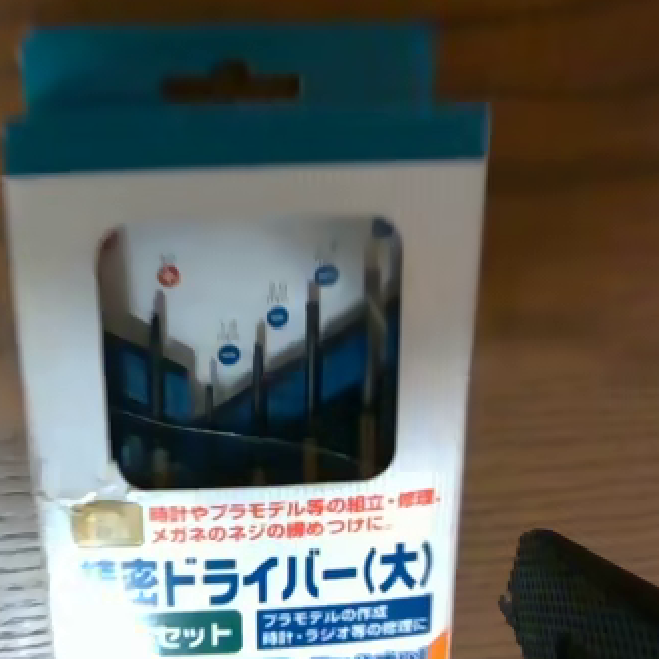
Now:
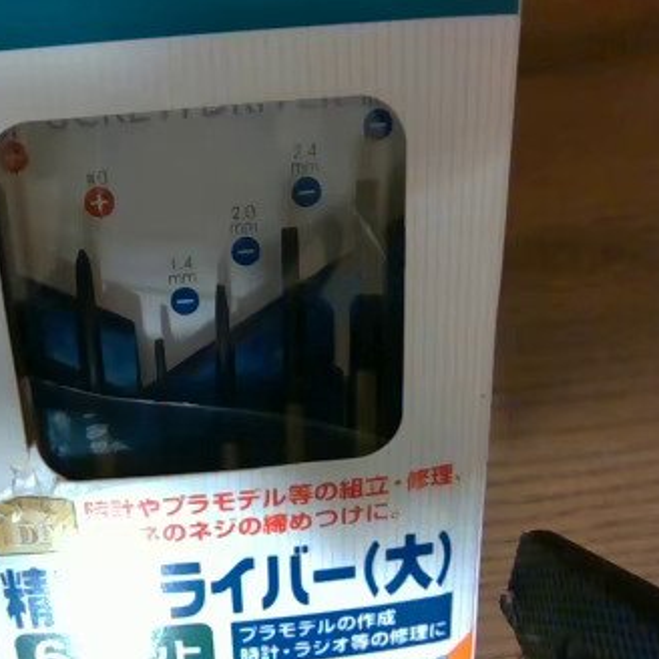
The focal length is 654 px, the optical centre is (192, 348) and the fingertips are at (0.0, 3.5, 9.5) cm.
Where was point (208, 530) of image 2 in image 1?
[243, 533]
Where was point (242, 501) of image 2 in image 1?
[271, 511]
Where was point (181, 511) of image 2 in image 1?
[224, 517]
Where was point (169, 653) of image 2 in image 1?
[206, 634]
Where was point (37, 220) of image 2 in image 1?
[119, 288]
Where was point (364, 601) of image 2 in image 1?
[362, 597]
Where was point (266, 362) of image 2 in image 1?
[291, 403]
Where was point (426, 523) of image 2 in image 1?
[413, 535]
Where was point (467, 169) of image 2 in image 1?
[447, 266]
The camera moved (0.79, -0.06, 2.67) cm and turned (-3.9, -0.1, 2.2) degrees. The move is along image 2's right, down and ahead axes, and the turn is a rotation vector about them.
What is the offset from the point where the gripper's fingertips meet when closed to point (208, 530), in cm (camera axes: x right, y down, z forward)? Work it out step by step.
In image 1: (243, 533)
Lens distortion: small
Corrected for the turn = (243, 533) rotated by (3.9, 0.1, -2.2) degrees = (249, 484)
Shift in y = 484 - 530 = -46 px
Pixels from centre = 484 - 348 = 136 px
Depth = (focal length * move down - pixels from centre * move ahead) / shift = (654 * (-0.06) - 136 * 2.67) / (-46) = (-39.24 - 363.12) / (-46) = -402.36 / (-46) = 8.7 cm
Right of the camera = (x - centre x) * depth / focal length = (208 - 192) * 8.7 / 654 = 0.2 cm
Down from the camera = (y - centre y) * depth / focal length = (530 - 348) * 8.7 / 654 = 2.4 cm
From the fingertips = (right, down, depth) - fingertips = (0.2, 2.4, 8.7) - (0.0, 3.5, 9.5) = (0.2, -1.1, -0.8) cm
Between the fingers? maybe
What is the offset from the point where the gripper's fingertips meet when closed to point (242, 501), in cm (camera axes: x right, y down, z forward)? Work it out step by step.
In image 1: (271, 511)
Lens distortion: small
Corrected for the turn = (271, 511) rotated by (3.9, 0.1, -2.2) degrees = (276, 461)
Shift in y = 461 - 501 = -40 px
Pixels from centre = 461 - 348 = 113 px
Depth = (focal length * move down - pixels from centre * move ahead) / shift = (654 * (-0.06) - 113 * 2.67) / (-40) = (-39.24 - 301.71) / (-40) = -340.95 / (-40) = 8.5 cm
Right of the camera = (x - centre x) * depth / focal length = (242 - 192) * 8.5 / 654 = 0.6 cm
Down from the camera = (y - centre y) * depth / focal length = (501 - 348) * 8.5 / 654 = 2.0 cm
From the fingertips = (right, down, depth) - fingertips = (0.6, 2.0, 8.5) - (0.0, 3.5, 9.5) = (0.6, -1.5, -1.0) cm
Between the fingers? maybe
